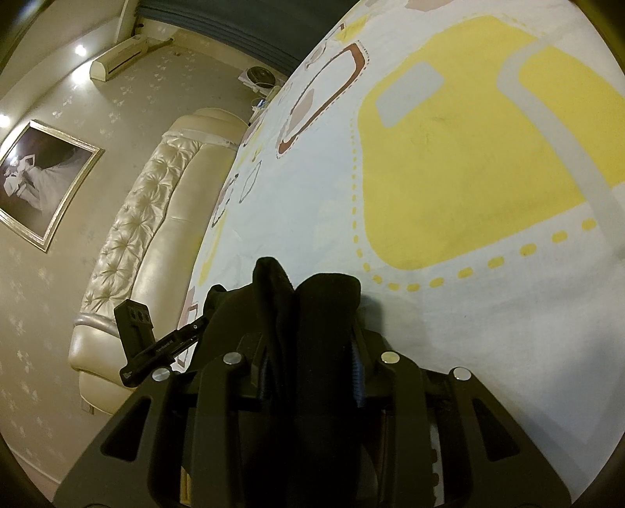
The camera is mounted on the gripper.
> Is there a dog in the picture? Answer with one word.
No
> What distance separates point (451, 357) from the camera (inches)? Just the number.
2.8
> depth from camera for point (264, 97)
I need it in inches. Just the number.
85.4
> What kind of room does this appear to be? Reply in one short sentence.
It appears to be a bedroom.
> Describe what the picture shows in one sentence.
A black gripper holds dark fabric over a bed with a white and yellow patterned sheet, with a cream tufted headboard and a framed picture on the wall to the left.
> What distance is the sheet @ (468, 176) from the camera at (inches)? Just the number.
3.4
